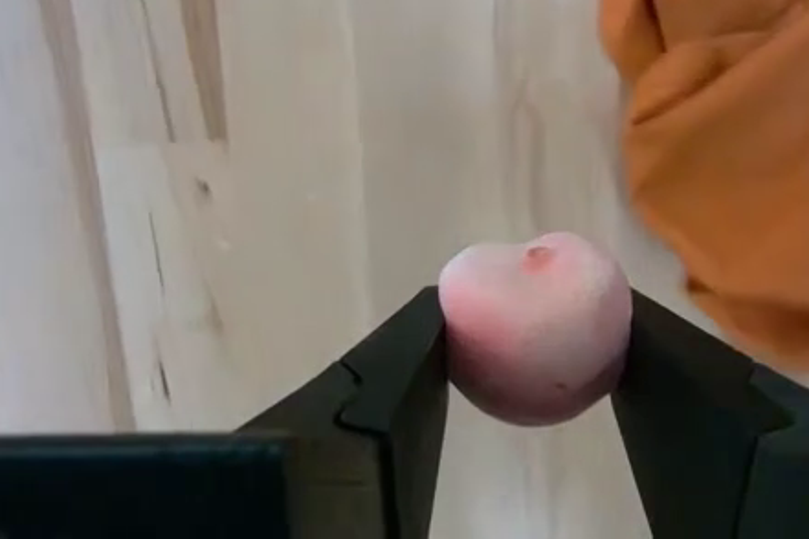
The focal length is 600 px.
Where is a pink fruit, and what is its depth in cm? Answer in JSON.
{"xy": [534, 329], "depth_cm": 8.7}
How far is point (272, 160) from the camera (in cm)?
20.2
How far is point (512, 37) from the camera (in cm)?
20.2
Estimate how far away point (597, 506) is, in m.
0.243
